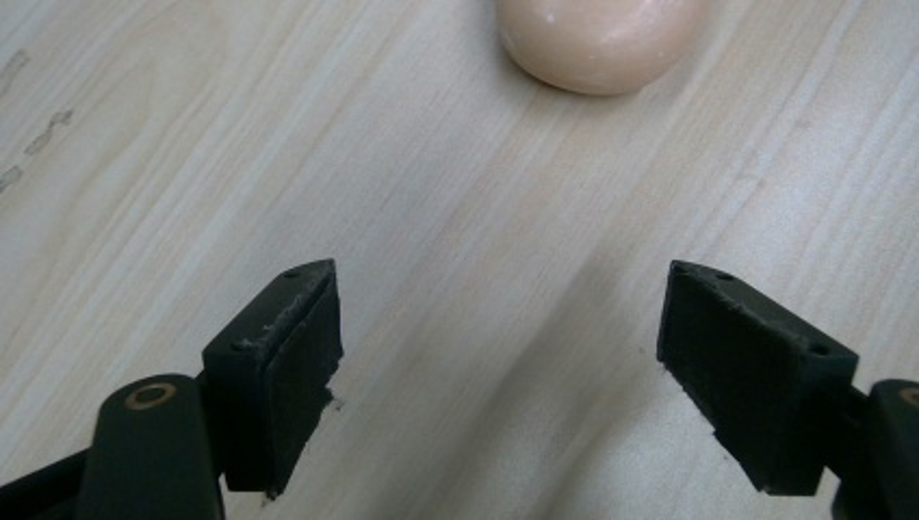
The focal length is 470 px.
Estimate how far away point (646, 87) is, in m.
0.135
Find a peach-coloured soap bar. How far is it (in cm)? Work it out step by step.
Location: (599, 46)
Edges: (506, 47), (685, 47)
Size in the image = 685 − 506 = 179 px
Actual size ≈ 4.6 cm
Depth = focal length × actual size ÷ size in the image = 470 × 4.6 ÷ 179 = 12.1 cm
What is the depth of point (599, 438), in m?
0.123
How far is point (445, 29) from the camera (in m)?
0.142
